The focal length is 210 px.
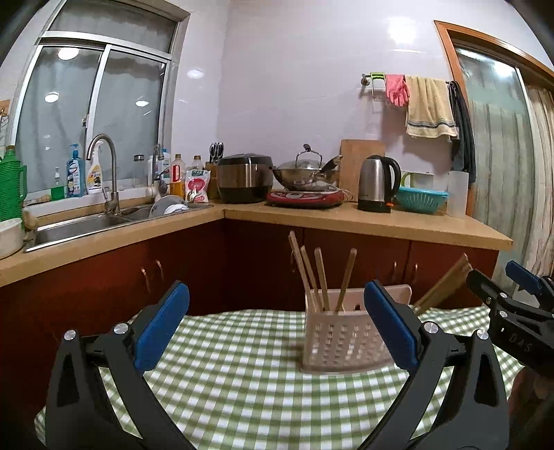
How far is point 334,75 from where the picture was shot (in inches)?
41.57

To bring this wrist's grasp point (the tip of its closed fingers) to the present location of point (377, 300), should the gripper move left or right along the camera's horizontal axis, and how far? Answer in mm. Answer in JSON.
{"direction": "right", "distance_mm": 52}

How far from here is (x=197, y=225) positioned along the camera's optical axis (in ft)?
2.511

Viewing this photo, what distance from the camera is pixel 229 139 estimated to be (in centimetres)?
149.7

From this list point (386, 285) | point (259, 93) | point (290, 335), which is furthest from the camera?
point (259, 93)

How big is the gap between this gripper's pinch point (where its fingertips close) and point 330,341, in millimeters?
223

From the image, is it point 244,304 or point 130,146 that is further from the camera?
point 130,146

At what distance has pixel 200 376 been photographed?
28.4 cm

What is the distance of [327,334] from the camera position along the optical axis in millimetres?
277

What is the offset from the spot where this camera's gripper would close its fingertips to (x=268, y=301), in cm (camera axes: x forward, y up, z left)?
(74.7, -29.9, 3.9)

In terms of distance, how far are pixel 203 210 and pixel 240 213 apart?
0.498 feet

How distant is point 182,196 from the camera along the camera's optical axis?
1.071m

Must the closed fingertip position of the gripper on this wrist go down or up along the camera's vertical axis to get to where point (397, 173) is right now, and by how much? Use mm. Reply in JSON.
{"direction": "up", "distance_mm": 226}

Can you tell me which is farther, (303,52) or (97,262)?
(303,52)

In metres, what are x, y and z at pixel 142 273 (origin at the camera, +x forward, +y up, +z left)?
(0.552, -0.153, 0.416)

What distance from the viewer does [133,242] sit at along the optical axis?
520 mm

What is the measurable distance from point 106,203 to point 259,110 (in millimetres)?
1125

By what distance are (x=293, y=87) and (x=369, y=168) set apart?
82.6 cm

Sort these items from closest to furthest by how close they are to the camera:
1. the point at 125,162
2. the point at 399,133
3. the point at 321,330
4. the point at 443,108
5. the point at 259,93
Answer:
the point at 321,330, the point at 443,108, the point at 399,133, the point at 125,162, the point at 259,93

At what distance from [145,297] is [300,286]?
55.8 centimetres

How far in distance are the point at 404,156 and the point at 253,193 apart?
84.8cm

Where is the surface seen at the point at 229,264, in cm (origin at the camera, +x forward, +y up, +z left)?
(94.0, -18.7, 21.5)

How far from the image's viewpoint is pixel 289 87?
120.5 centimetres

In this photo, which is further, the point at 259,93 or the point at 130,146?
the point at 259,93

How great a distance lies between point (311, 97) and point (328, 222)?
0.924 meters

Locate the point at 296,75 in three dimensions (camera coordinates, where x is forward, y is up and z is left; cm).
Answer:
(116.1, 98.0, -12.9)

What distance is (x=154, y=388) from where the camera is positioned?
0.232 m
